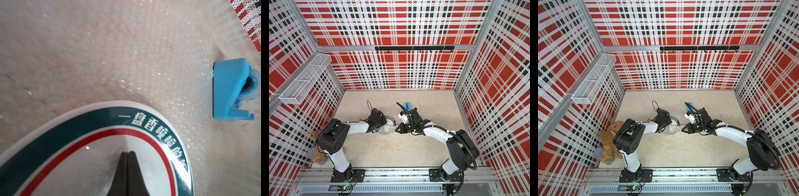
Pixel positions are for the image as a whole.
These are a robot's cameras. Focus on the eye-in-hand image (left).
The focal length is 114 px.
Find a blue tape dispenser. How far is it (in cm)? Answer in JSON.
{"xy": [226, 89], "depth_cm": 18.5}
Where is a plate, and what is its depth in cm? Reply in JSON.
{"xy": [68, 133], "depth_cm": 7.3}
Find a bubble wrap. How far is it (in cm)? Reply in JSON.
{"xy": [85, 54], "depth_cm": 8.7}
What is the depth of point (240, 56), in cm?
28.4
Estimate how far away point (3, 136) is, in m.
0.063
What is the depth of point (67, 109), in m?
0.079
